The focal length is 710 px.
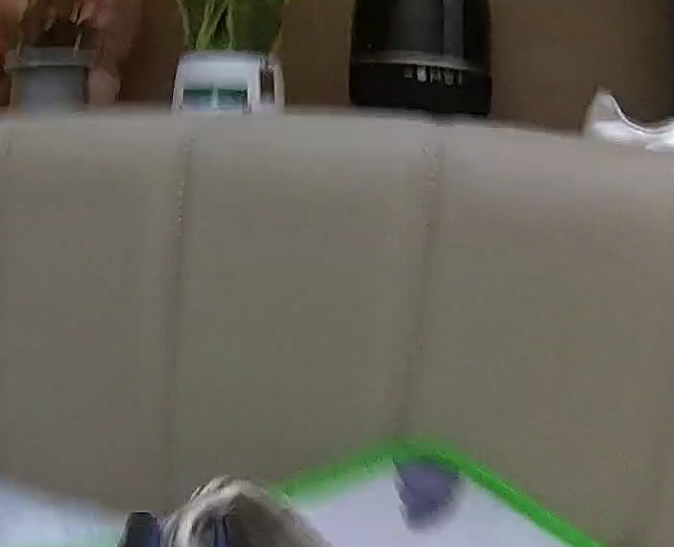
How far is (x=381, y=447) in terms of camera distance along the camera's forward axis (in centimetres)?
46.4

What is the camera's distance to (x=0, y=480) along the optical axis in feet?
1.833

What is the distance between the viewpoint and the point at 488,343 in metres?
0.438

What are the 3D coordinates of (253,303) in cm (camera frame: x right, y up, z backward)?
(-5.6, -2.0, -48.2)

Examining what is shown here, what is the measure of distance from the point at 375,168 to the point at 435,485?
201mm

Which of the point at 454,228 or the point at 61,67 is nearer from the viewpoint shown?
the point at 454,228

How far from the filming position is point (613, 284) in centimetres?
41.1

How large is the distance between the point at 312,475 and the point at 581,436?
0.605 feet

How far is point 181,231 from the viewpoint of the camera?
49.0 cm

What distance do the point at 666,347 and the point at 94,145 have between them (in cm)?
41.5

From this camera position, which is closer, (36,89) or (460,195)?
(460,195)

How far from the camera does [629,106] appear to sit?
78.0cm

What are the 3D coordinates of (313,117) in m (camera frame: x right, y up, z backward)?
(-0.013, 0.103, -0.469)

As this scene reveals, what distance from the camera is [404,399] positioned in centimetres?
45.8

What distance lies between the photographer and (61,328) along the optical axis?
525 millimetres

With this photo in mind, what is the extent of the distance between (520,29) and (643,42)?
153 mm

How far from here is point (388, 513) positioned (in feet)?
1.405

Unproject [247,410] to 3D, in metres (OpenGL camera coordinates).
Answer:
(-0.062, -0.095, -0.490)

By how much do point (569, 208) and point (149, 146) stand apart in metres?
0.287

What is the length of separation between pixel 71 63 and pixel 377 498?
0.591m

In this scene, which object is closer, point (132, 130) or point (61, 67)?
point (132, 130)
